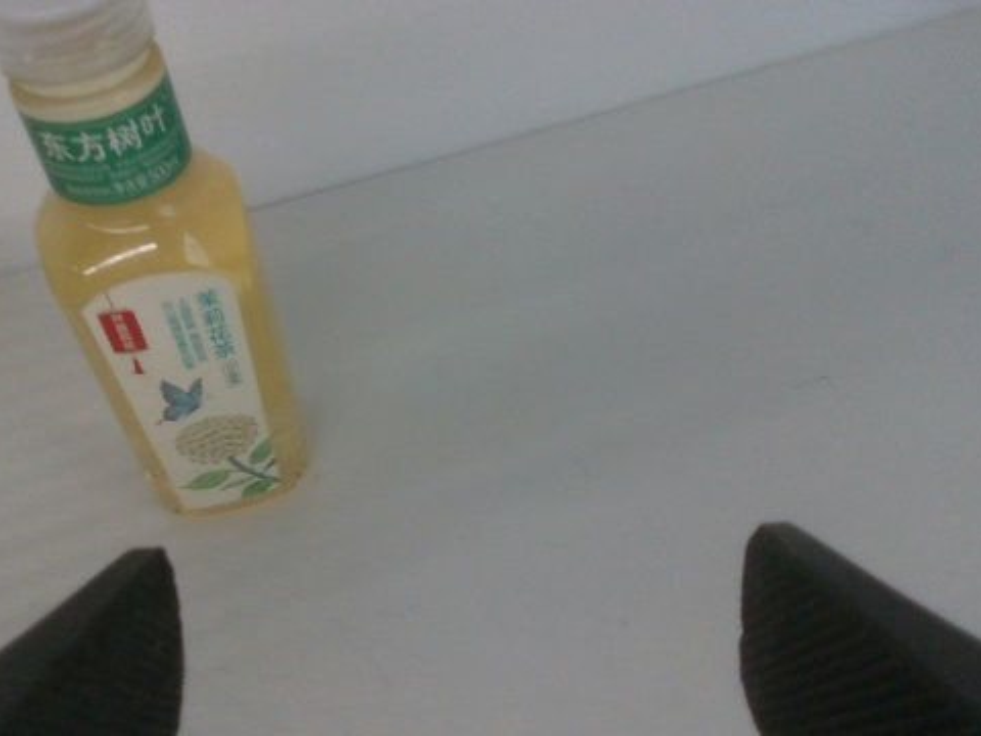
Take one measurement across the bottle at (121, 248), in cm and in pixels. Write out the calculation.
Physical span: about 5.8 cm
Endpoints: (46, 270), (246, 214)
Apparent span = sqrt((246 - 46)^2 + (270 - 214)^2) = 208 px
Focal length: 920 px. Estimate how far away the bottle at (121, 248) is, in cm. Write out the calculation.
Depth = focal length * physical span / apparent span = 920 * 5.8 / 208 = 25.7 cm
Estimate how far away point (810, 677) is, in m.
0.10
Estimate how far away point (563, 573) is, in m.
0.33
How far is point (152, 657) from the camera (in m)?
0.10
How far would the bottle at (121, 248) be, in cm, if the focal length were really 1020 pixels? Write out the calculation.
Depth = focal length * physical span / apparent span = 1020 * 5.8 / 208 = 28.4 cm
